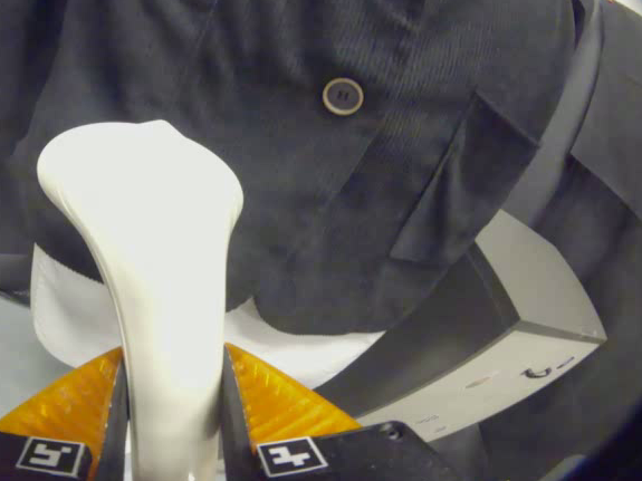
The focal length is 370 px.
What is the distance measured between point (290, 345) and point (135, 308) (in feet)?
0.80

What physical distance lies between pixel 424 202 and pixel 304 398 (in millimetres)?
192

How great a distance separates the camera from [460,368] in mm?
326

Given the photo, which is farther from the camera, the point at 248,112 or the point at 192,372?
the point at 248,112

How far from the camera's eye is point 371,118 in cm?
20.0

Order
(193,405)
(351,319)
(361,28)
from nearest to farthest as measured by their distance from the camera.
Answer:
(193,405) < (361,28) < (351,319)

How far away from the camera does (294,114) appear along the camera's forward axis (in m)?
0.19

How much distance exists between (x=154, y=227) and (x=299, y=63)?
0.411 feet

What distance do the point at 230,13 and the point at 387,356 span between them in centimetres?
39.5

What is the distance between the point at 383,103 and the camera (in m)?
0.20

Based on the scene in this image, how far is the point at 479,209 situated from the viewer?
0.28 meters

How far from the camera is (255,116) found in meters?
0.19

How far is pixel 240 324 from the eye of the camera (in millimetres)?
301

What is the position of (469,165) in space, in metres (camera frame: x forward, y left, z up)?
(0.250, -0.114, 0.057)

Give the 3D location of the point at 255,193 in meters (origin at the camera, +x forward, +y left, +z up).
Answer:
(0.212, 0.038, 0.032)

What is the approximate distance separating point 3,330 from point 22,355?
0.14 m

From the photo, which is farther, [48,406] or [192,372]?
[192,372]

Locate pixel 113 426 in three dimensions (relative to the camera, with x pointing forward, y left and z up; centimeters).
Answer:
(7.7, 5.0, -6.2)

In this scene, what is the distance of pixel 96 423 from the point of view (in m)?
0.07

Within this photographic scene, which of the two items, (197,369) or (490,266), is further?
(490,266)

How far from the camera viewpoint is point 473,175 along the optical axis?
256 mm

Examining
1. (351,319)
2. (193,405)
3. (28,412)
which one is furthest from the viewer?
(351,319)

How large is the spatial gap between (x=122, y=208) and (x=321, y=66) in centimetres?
13.4
